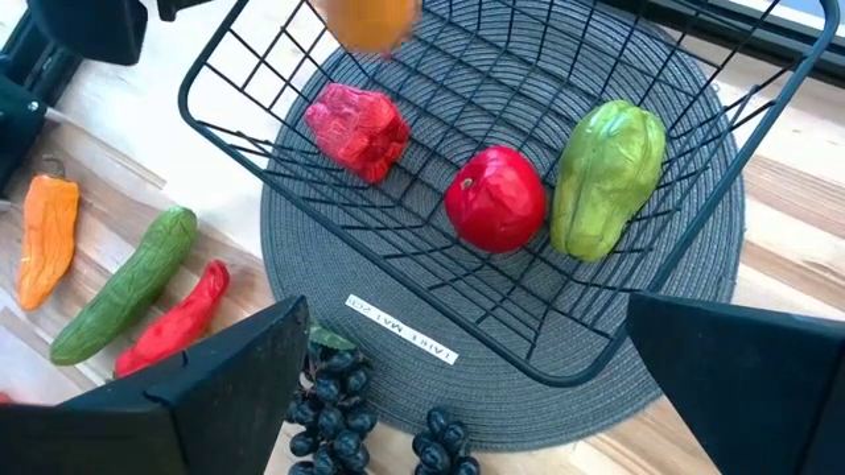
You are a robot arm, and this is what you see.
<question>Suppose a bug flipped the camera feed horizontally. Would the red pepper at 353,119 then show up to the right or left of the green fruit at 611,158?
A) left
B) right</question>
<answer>B) right</answer>
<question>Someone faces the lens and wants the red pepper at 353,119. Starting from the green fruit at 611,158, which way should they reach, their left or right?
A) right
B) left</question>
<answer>A) right</answer>
